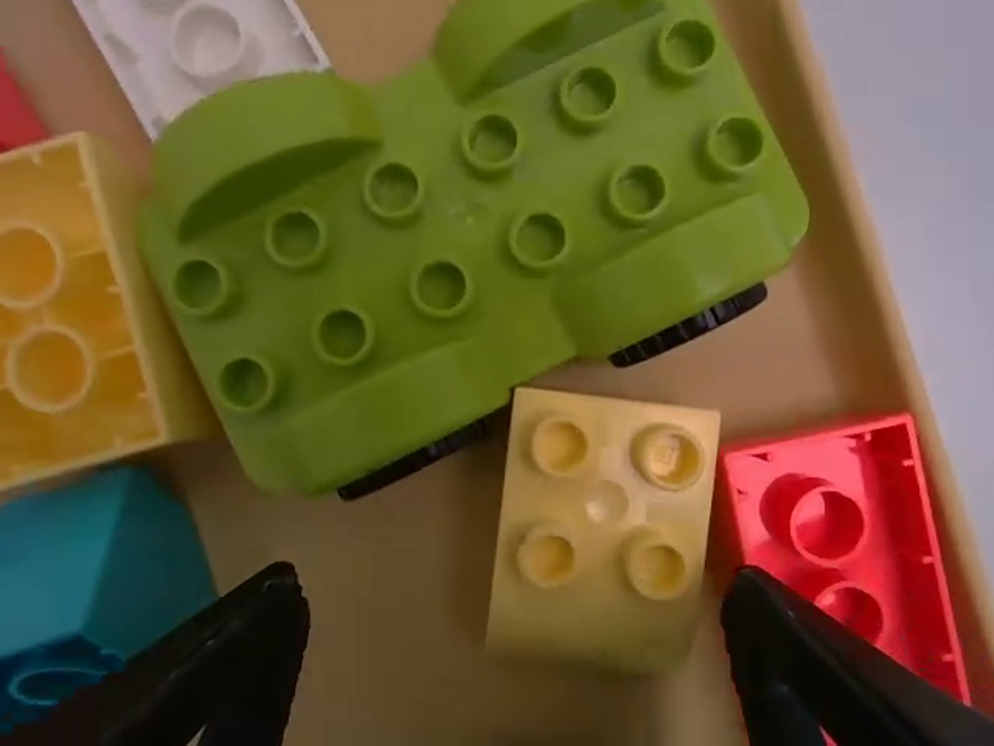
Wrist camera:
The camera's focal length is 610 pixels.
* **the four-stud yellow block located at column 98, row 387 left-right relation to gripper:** left
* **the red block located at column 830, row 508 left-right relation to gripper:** right
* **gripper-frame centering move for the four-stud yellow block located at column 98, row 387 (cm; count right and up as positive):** [-6, 3]
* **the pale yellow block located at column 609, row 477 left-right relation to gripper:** right
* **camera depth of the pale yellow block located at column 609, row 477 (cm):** 9
